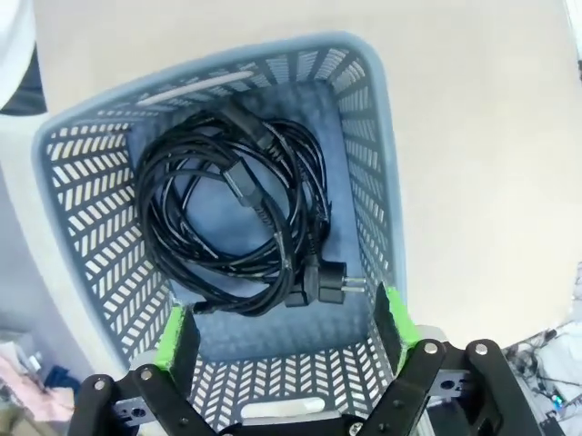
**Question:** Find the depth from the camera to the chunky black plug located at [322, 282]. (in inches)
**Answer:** Roughly 10.7 in.

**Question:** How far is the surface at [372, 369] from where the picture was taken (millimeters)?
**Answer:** The depth is 311 mm.

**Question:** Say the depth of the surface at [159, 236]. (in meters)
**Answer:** Estimated at 0.293 m.

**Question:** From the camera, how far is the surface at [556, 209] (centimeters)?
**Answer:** Its depth is about 30.4 cm.

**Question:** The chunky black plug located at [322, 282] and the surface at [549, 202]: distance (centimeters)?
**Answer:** Straight line: 28.6 cm.

